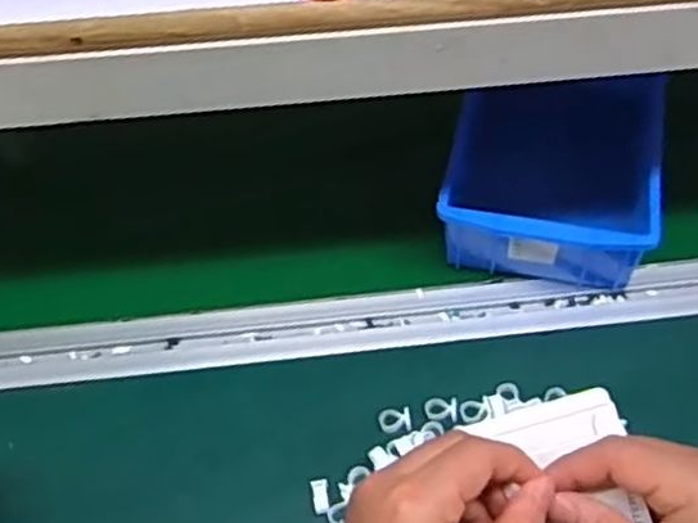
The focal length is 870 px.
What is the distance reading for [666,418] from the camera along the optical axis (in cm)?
49.8

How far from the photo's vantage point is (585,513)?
0.366 meters

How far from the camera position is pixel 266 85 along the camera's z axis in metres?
0.425

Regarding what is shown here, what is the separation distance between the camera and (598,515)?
0.364 m

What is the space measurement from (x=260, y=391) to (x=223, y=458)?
4.6 centimetres

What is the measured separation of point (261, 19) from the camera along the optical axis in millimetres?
386

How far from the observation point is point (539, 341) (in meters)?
0.528

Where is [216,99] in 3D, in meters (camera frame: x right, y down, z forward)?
(-0.061, -0.075, 0.426)

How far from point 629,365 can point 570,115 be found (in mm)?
239

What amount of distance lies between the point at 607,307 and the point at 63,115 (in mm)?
341

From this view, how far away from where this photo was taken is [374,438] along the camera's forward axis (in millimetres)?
497

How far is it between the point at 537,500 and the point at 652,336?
19.4cm

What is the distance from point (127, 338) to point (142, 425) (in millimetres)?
69

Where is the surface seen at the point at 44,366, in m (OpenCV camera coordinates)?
(-0.187, 0.067, 0.554)

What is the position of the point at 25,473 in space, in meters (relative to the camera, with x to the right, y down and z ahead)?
(-0.183, 0.122, 0.503)

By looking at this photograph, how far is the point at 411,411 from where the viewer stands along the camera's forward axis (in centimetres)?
50.6

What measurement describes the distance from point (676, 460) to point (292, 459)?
0.224 meters

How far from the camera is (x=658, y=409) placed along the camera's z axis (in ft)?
1.641
